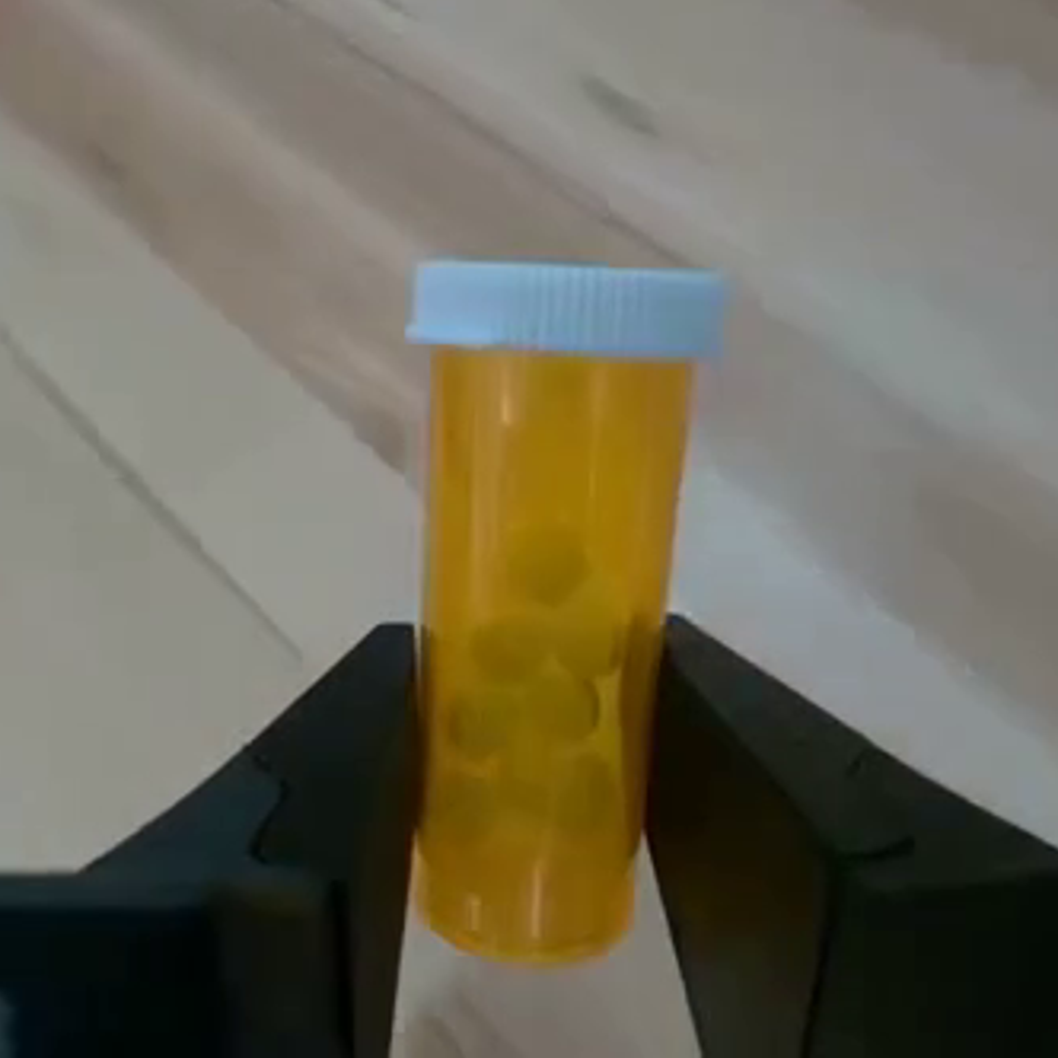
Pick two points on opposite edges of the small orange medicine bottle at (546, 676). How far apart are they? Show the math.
Real span: about 5.9 cm
Opposite edges: (531, 962), (568, 265)
Apparent span = sqrt((568 - 531)^2 + (962 - 265)^2) = 698 px
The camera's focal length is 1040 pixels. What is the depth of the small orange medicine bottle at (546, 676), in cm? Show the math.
Depth = focal length * real span / apparent span = 1040 * 5.9 / 698 = 8.8 cm
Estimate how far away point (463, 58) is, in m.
0.27
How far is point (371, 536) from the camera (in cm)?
23.4
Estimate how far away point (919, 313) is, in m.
0.21
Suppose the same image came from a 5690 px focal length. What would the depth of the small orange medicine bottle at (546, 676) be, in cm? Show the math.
Depth = focal length * real span / apparent span = 5690 * 5.9 / 698 = 48.1 cm
